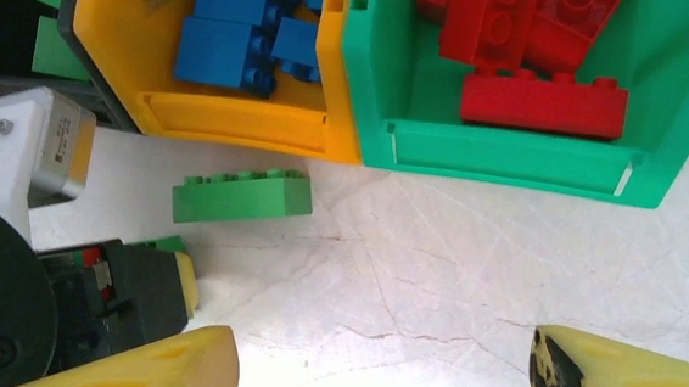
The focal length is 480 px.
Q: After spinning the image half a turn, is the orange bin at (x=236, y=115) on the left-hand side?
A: No
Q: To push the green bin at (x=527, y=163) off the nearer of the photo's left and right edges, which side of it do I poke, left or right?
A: Left
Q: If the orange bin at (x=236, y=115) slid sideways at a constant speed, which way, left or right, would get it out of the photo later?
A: Right
